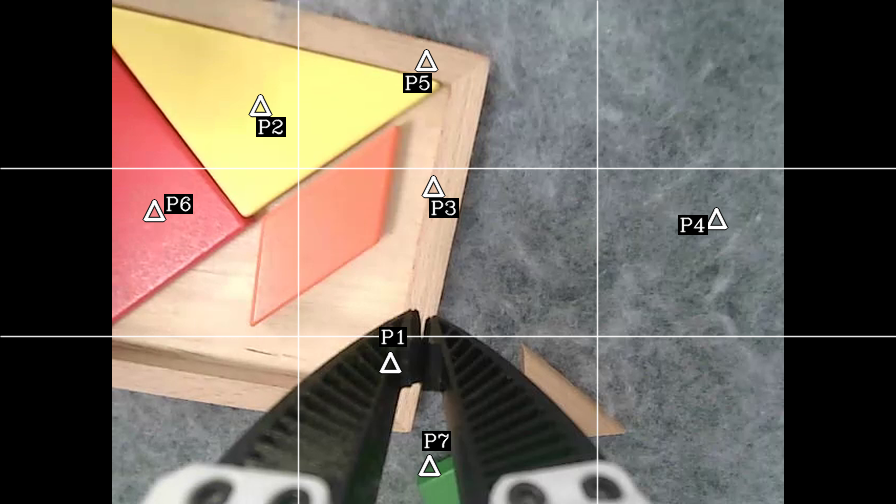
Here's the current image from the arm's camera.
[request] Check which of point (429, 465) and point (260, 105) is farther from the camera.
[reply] point (429, 465)
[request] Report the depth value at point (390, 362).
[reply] 10.8 cm
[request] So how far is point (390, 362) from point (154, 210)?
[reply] 9.2 cm
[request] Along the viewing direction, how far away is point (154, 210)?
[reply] 14.3 cm
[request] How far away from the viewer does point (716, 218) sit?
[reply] 16.1 cm
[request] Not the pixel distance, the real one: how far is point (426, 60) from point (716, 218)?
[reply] 10.9 cm
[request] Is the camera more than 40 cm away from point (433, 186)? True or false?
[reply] false
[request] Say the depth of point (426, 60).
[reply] 14.1 cm
